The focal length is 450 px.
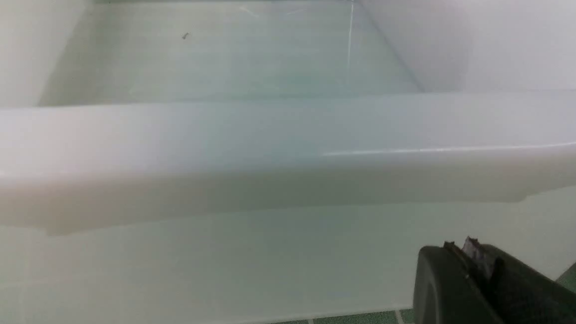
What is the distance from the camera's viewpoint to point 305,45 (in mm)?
501

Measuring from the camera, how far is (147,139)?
4.76 inches

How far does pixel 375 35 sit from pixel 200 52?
205mm

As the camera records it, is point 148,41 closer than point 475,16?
No

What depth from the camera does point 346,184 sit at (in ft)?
0.43

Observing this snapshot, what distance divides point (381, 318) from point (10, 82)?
0.31 metres

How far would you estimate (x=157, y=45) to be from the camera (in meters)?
0.48

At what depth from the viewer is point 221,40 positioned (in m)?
0.50

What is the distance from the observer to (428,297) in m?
0.10

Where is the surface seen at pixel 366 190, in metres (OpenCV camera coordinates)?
(0.024, 0.008, 0.135)

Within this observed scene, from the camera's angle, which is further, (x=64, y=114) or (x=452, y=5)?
(x=452, y=5)

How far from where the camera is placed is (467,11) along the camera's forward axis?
0.36 meters

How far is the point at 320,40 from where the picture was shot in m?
0.51

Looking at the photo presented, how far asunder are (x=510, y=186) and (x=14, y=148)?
0.14 m

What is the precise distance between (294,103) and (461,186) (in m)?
0.06

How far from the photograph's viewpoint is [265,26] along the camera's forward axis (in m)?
0.54

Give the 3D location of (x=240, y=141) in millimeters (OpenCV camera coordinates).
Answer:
(-13, -6, 122)

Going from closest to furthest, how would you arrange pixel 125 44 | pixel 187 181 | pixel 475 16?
1. pixel 187 181
2. pixel 475 16
3. pixel 125 44

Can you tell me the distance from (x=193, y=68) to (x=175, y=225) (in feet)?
1.10

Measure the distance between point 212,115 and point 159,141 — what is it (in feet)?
0.06

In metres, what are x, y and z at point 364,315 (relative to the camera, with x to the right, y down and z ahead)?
(0.042, 0.084, 0.247)

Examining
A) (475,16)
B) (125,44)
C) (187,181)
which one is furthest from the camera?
(125,44)

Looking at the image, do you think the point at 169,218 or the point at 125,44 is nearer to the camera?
the point at 169,218
